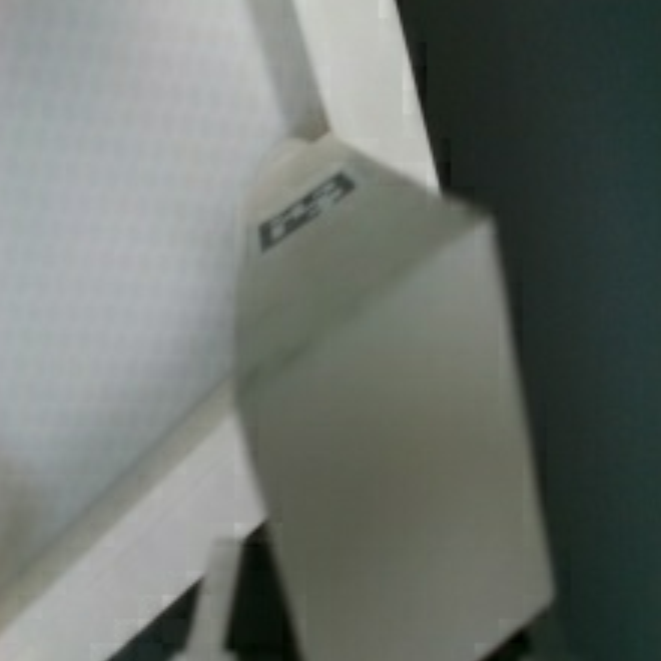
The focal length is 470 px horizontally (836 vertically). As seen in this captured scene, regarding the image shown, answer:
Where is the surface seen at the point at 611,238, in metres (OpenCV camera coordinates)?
(0.117, -0.021, 0.197)

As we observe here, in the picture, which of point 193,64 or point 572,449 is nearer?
point 193,64

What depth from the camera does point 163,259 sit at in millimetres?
180

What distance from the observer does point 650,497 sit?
223 mm

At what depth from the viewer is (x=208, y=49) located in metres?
0.17

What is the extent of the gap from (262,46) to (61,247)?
0.09 meters

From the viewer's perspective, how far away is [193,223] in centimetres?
17.8

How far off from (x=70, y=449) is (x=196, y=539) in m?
0.06

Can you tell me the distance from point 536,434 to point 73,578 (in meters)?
0.19

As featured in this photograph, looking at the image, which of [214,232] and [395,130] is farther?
[214,232]

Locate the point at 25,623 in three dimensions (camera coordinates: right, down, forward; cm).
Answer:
(-11.1, 6.0, 17.4)

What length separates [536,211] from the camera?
0.627 feet

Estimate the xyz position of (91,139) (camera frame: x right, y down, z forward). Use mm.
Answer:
(-85, -38, 170)

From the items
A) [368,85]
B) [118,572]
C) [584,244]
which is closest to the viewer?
[368,85]

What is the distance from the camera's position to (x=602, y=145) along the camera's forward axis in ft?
0.62

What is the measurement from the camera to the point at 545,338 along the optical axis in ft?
0.66

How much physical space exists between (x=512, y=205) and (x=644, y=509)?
4.42 inches

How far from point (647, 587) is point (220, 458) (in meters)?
0.21

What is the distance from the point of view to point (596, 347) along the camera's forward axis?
0.673 ft

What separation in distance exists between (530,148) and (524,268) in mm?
27

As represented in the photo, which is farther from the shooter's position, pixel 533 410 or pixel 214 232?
pixel 533 410

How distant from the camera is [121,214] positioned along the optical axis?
175mm

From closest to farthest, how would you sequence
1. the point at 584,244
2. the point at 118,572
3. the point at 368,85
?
the point at 368,85
the point at 118,572
the point at 584,244
